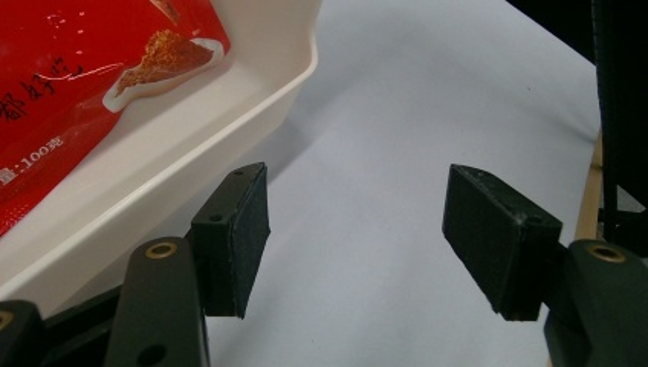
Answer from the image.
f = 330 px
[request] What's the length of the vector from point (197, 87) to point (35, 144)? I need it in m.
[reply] About 0.085 meters apart.
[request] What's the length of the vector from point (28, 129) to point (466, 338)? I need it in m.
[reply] About 0.230 meters apart.
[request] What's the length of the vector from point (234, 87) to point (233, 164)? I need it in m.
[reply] About 0.057 meters apart.
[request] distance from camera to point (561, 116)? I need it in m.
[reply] I'd estimate 0.319 meters.
